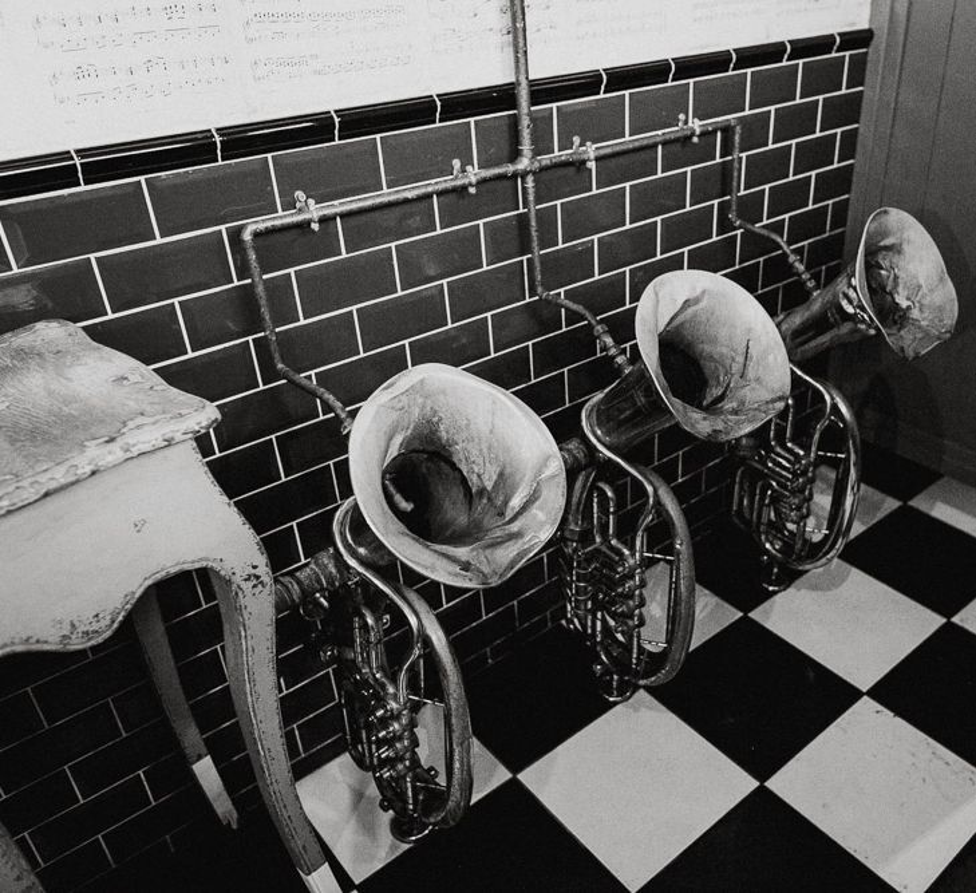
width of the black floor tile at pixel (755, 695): 33 centimeters
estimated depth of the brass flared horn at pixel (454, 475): 188 centimeters
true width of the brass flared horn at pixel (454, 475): 28 centimeters
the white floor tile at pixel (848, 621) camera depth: 239 centimeters
